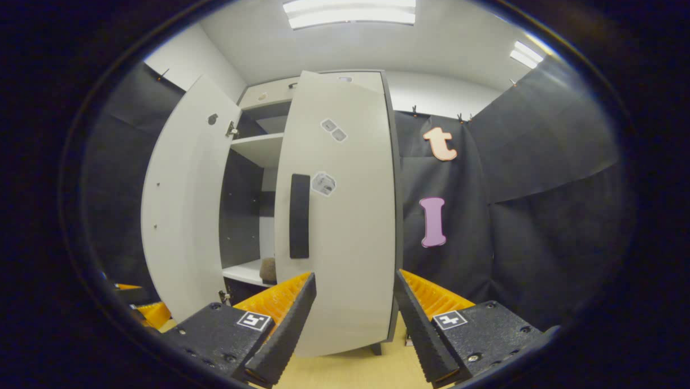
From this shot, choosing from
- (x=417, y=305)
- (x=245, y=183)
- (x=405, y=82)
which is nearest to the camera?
(x=417, y=305)

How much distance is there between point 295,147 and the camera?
372mm

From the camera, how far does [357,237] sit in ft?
1.192

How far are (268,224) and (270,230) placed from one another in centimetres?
3.2

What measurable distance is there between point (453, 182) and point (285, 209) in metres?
0.924

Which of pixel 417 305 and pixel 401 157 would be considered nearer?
pixel 417 305

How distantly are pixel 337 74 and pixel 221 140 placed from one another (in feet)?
1.564

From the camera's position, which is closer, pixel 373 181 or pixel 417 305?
pixel 417 305

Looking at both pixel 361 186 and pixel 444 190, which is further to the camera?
pixel 444 190

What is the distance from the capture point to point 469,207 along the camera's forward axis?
847 millimetres

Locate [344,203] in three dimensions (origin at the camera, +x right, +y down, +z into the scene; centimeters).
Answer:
(-0.2, 2.1, 37.5)

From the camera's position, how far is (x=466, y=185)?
0.881m

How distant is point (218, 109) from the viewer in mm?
387

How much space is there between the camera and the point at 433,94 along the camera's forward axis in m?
1.151

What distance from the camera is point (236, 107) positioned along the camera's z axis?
47.1cm

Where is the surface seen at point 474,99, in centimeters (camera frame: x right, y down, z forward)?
(118.3, -102.3, 111.4)

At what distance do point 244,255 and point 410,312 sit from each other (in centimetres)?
63.8

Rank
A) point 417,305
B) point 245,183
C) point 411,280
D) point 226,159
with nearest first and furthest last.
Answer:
point 417,305
point 411,280
point 226,159
point 245,183

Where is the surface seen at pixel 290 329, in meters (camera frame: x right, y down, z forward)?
(-0.032, 0.085, 0.070)

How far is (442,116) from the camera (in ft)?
3.389

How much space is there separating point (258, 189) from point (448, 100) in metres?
1.539

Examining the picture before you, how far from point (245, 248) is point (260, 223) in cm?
15.3

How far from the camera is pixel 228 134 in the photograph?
0.464m
